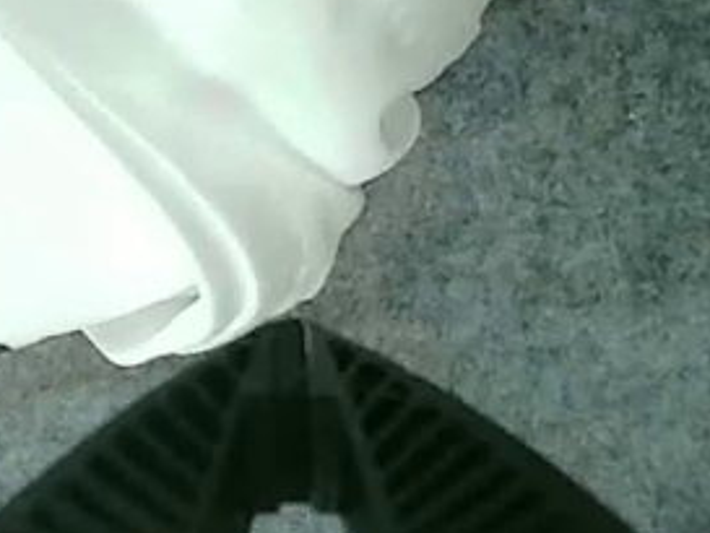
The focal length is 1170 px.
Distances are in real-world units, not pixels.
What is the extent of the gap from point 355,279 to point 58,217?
6.1 centimetres

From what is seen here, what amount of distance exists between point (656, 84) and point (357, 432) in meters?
0.106

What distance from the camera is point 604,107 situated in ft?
0.642

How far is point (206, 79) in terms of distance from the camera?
0.519 ft

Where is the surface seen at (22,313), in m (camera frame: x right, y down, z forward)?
(-0.049, 0.007, 0.176)

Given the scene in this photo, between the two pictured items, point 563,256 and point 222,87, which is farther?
point 563,256

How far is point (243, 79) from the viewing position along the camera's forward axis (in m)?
0.158

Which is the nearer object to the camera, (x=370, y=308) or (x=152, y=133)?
(x=152, y=133)

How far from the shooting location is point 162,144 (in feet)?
0.510

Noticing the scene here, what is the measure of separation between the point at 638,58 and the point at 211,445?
0.373 ft

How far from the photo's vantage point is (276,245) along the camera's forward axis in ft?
0.537

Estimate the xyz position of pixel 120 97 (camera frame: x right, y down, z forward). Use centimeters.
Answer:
(-3.1, -2.2, 15.5)

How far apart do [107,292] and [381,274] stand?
0.055 metres

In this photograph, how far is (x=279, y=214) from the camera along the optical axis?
0.537 feet

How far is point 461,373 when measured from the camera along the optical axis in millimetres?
213

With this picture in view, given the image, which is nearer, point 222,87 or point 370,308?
point 222,87

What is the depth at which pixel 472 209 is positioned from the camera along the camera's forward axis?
0.665ft

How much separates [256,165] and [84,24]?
0.030 metres

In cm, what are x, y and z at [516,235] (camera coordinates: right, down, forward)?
(2.8, -0.5, 20.4)

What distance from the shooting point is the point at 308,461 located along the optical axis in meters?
0.123

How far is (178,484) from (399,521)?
20mm
